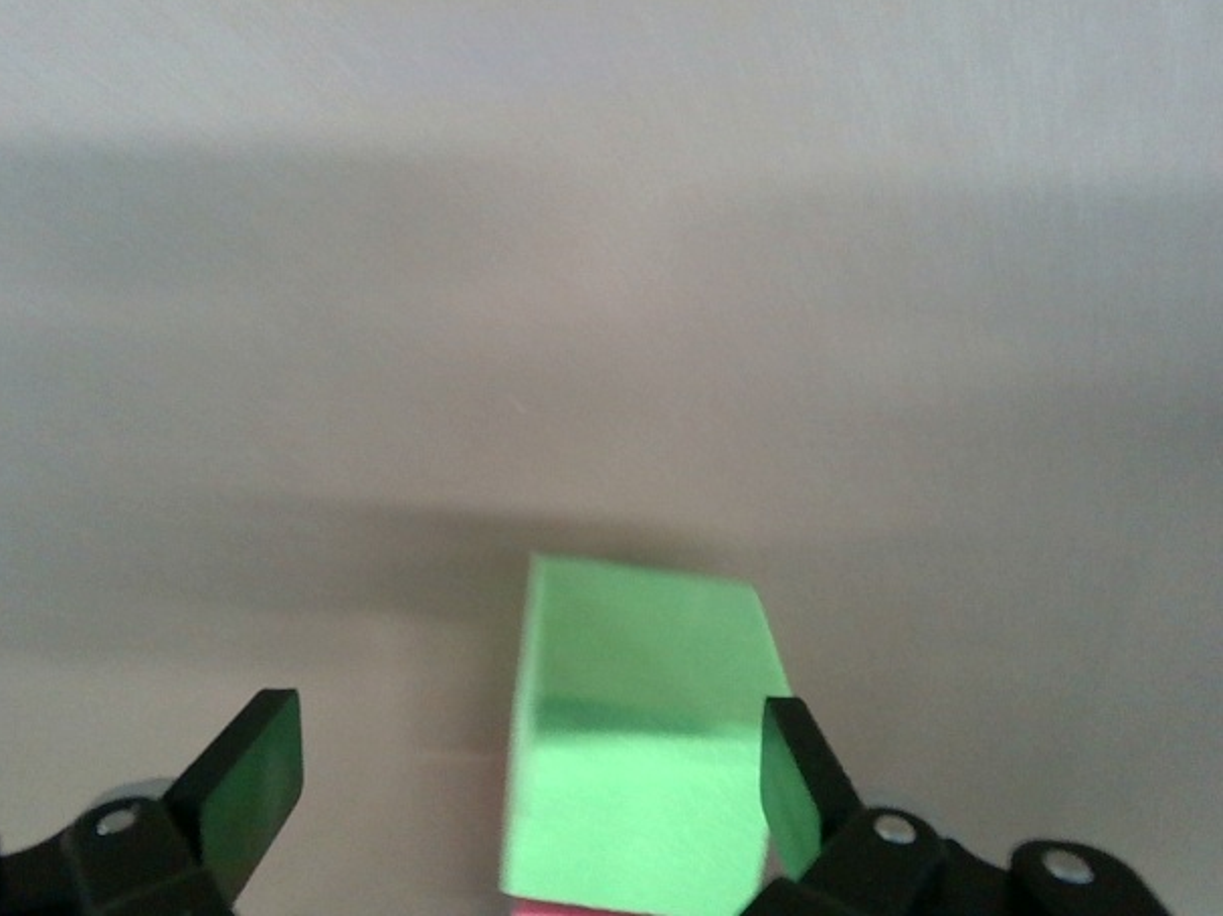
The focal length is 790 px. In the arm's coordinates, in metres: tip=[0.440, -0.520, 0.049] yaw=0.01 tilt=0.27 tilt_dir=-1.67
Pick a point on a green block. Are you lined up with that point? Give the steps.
Green block: pixel (649, 672)
Going straight down, the gripper lands at: (533, 735)
Error right in the image ≈ 0.024 m
Error up in the image ≈ 0.010 m
Image right, in the arm's axes = (cos(yaw), sin(yaw)) = (cos(0.01), sin(0.01)) = (1.000, 0.010)
Image up, in the arm's axes = (-sin(yaw), cos(yaw)) = (-0.010, 1.000)
Move = error right * image right + error up * image up = 0.024 * (1.000, 0.010) + 0.010 * (-0.010, 1.000) = (0.024, 0.010) m
New position = tip + move = (0.440, -0.520) + (0.024, 0.010) = (0.464, -0.510) m
Distance to move = sqrt(0.024^2 + 0.010^2) = 0.026 m
Lined up (within 0.02 m)? 0.026 >= 0.02, so no
